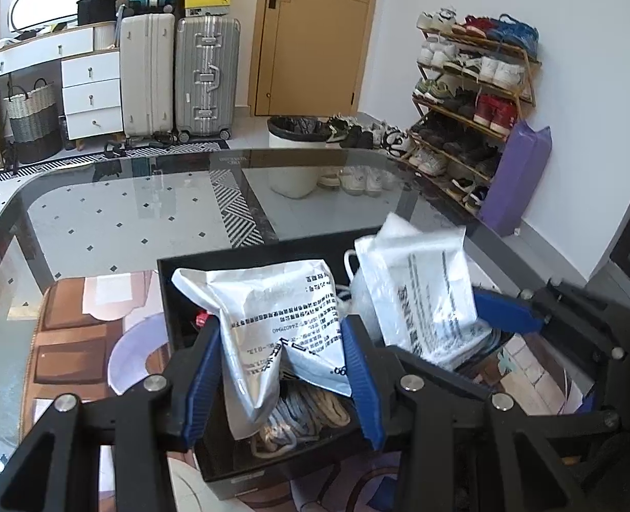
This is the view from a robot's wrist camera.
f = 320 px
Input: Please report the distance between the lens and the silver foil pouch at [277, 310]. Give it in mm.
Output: 129mm
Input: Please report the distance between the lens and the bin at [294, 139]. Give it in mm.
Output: 1086mm
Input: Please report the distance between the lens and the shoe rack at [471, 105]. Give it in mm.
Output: 1303mm
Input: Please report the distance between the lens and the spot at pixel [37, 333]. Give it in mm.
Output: 164mm
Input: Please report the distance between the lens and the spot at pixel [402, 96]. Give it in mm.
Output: 1987mm
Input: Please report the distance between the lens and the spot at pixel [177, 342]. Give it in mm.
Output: 125mm
